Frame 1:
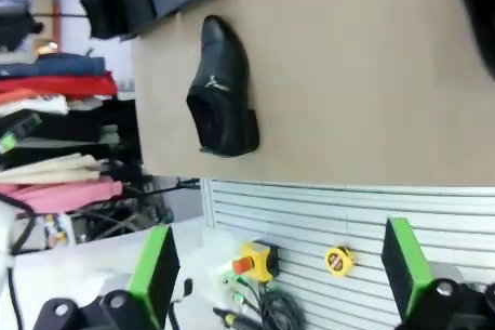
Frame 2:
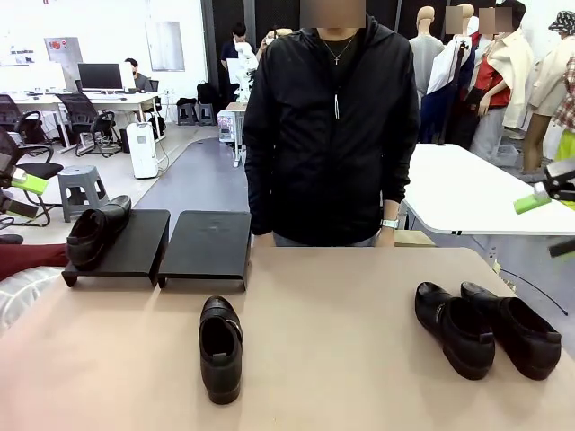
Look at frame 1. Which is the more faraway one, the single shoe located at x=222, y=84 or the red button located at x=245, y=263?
The red button, I'd say.
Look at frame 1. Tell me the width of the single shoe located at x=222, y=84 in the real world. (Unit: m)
Around 0.108 metres across.
